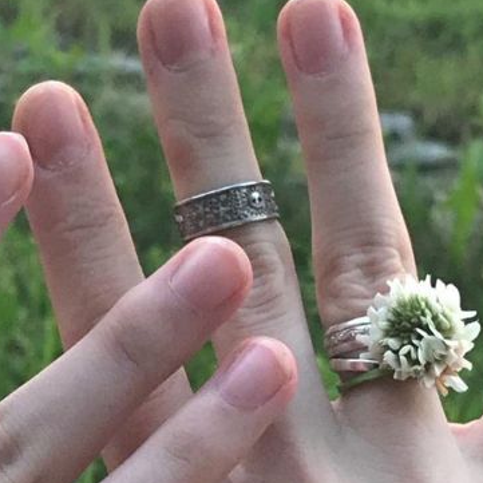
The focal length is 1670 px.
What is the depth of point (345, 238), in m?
0.322
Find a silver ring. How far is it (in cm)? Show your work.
Location: (225, 209)
Endpoints: (175, 221), (274, 197)
Span in pixels = sqrt((274 - 175)^2 + (221 - 197)^2) = 102 px
Actual span ≈ 1.9 cm
Depth = focal length * actual span / span in pixels = 1670 * 1.9 / 102 = 31.1 cm
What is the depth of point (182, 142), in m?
0.313
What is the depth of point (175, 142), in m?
0.313
